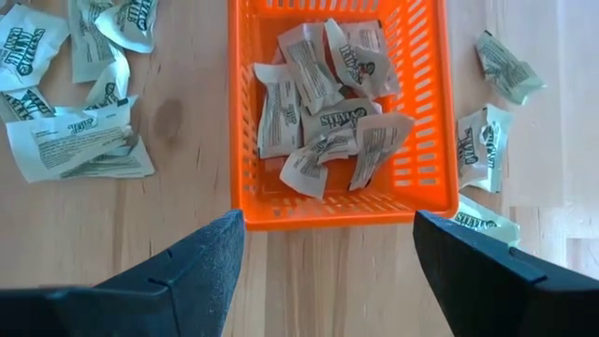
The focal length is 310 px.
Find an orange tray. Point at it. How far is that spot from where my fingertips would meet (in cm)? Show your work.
Where the fingertips would meet: at (332, 221), depth ≈ 10.9 cm
Orange tray: at (432, 112), depth ≈ 16.7 cm
Forward = object depth - fingertip depth = 16.7 - 10.9 = 5.8 cm
Right of the fingertips ≈ 6.1 cm
Down from the fingertips ≈ -5.0 cm
Total distance = √(forward² + right² + down²) = √(5.8² + 6.1² + (-5.0)²) = 9.8 cm
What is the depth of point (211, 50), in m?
0.201
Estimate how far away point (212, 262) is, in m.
0.078
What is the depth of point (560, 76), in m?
0.237
